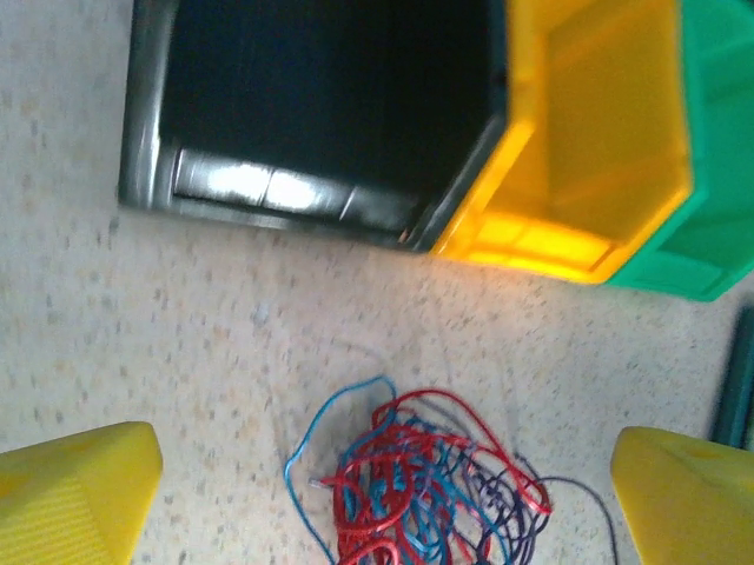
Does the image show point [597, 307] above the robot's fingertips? yes
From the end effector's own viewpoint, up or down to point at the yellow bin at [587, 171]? up
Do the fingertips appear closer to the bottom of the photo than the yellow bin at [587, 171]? yes
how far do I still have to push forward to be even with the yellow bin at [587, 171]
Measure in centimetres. 19.7 cm
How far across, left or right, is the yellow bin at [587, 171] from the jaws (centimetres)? 11.6 cm right
